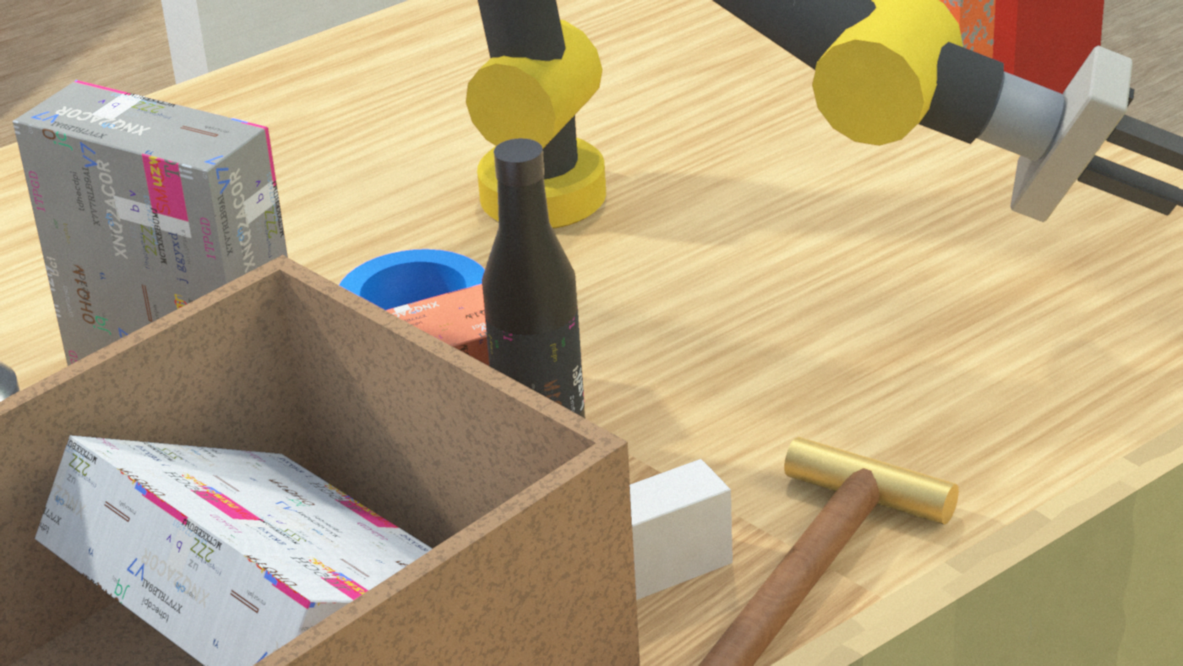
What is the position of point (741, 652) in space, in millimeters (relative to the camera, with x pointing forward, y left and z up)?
(1280, -86, -184)

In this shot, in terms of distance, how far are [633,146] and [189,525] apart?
0.725 meters

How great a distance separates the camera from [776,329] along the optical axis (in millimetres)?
1598

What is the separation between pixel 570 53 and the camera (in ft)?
5.566

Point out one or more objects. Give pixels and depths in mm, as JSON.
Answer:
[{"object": "bottle", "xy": [531, 285], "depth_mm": 1383}, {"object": "box", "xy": [216, 542], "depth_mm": 1190}]

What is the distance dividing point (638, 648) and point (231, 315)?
12.69 inches

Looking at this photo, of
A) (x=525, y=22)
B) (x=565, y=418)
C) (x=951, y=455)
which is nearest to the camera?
(x=565, y=418)

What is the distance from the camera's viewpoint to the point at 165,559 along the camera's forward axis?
121.4cm

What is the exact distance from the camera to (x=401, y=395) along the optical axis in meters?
1.336

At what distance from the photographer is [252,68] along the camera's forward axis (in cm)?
199.0

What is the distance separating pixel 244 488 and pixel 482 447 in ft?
0.466

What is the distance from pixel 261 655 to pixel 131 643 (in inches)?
8.41

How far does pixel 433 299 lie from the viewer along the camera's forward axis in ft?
4.943

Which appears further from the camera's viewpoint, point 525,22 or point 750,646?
point 525,22

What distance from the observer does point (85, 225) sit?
4.829ft

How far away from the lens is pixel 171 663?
132.7 centimetres

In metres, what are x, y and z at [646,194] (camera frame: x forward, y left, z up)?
(1.767, -0.043, 0.110)

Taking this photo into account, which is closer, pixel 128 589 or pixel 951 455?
pixel 128 589
